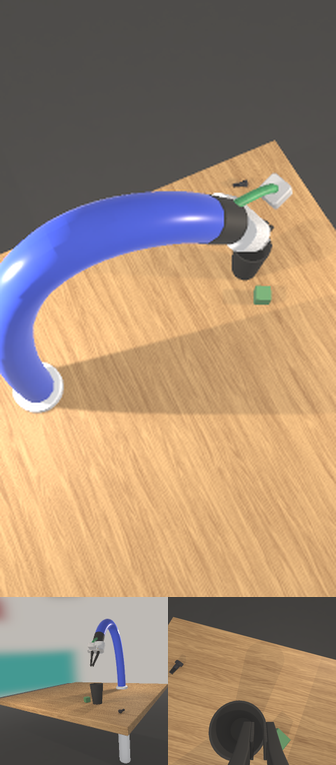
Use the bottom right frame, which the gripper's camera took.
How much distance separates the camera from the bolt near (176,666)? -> Around 306 mm.
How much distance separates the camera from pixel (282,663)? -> Around 327 mm.
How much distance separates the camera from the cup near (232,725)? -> Around 276 mm.
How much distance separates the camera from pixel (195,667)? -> Around 319 mm.
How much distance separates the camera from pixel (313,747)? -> Around 269 mm.
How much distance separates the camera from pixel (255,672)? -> Around 318 mm.
